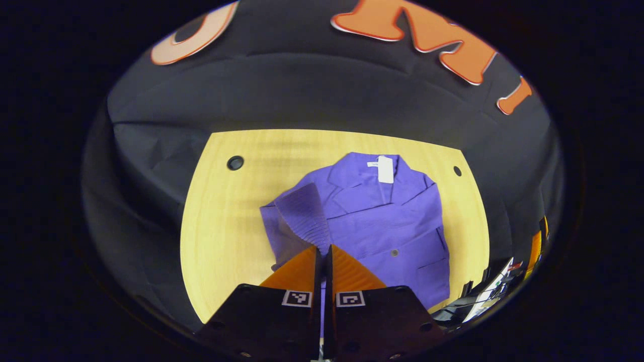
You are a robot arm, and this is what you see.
Question: How far off is the spot at pixel (237, 214) from whoever took this picture in centimetres?
Answer: The spot at pixel (237, 214) has a depth from the camera of 36.6 cm.

Question: So how far away from us is the spot at pixel (397, 230) in this picture in centimetres?
Answer: The range from the camera to the spot at pixel (397, 230) is 37.2 cm.

Question: Is distance camera to the spot at pixel (438, 253) smaller than 10 cm?
Answer: No

Question: What's the as-the-crow-flies distance from the spot at pixel (434, 240) to the spot at pixel (276, 166) in centimetres?
Answer: Going straight from the spot at pixel (434, 240) to the spot at pixel (276, 166) covers 53.6 cm.

Question: Tell me the distance between the camera and the spot at pixel (434, 240). Answer in centimetres.
Answer: The depth of the spot at pixel (434, 240) is 36.6 cm.

Question: Quick one: depth of the spot at pixel (276, 166) in centimetres?
Answer: The camera sees the spot at pixel (276, 166) at a depth of 44.4 cm.

Question: What distance separates the spot at pixel (378, 218) from the camera in centimetres?
Answer: The z-distance from the camera to the spot at pixel (378, 218) is 38.5 cm.

Question: Tell me the distance from the viewpoint to the spot at pixel (364, 274). Answer in centimetres.
Answer: From the viewpoint of this photo, the spot at pixel (364, 274) is 8.8 cm away.

